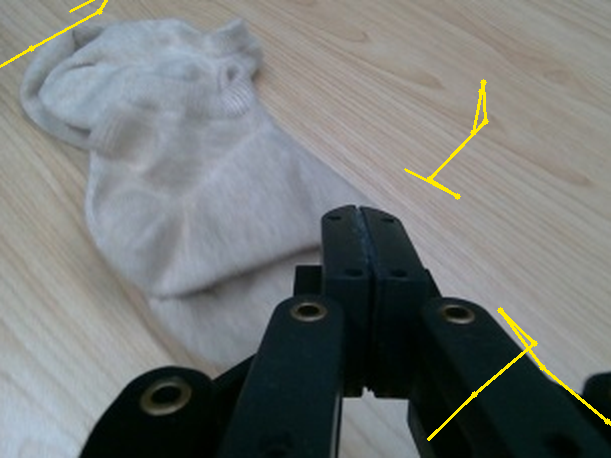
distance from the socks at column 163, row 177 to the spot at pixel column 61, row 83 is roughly 0.073 metres
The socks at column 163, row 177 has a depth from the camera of 0.149 metres.
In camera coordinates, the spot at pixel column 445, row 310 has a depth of 0.072 metres.
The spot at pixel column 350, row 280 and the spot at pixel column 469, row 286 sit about 0.100 metres from each other.
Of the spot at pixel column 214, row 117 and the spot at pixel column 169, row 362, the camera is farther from the spot at pixel column 214, row 117.
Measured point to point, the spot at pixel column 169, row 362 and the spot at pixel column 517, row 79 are 0.215 metres apart.
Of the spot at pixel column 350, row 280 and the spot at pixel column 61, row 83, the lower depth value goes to the spot at pixel column 350, row 280.
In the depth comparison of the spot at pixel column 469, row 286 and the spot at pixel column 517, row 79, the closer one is the spot at pixel column 469, row 286.
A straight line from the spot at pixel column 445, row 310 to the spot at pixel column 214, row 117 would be 0.134 metres long.
